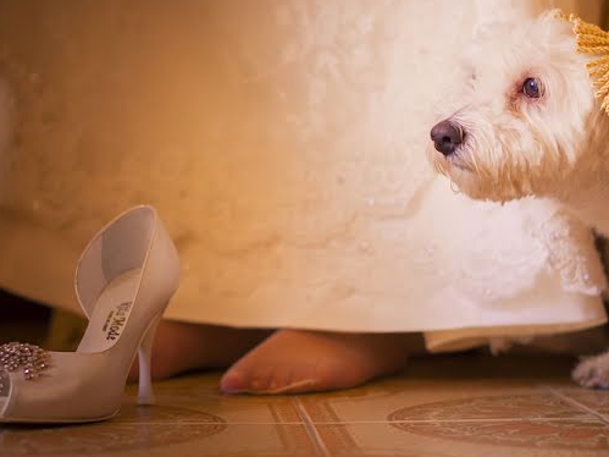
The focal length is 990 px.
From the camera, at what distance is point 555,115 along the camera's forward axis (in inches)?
44.0

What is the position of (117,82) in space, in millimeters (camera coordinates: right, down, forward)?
(-264, -206, 1398)

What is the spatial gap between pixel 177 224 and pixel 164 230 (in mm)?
217

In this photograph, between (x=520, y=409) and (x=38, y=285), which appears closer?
(x=520, y=409)

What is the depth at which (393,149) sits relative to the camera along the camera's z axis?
4.24 feet

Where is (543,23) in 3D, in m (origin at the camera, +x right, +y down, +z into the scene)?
(0.28, -0.24, 1.14)

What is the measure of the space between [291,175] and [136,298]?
1.05 feet

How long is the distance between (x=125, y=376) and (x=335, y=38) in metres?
0.52

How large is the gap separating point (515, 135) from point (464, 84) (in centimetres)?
12

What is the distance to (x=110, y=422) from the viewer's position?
1.09 m

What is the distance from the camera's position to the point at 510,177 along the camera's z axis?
1.13 m

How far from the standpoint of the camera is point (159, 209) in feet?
4.57

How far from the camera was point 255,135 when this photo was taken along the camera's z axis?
4.45ft

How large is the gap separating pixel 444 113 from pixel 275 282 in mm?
334

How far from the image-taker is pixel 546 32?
113cm

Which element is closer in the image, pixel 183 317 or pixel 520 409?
pixel 520 409

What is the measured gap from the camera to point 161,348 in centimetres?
137

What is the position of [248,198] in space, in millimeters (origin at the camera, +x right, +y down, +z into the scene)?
(-77, -41, 1360)

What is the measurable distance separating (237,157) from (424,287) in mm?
315

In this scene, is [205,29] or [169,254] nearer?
[169,254]

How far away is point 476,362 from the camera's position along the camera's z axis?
154 centimetres
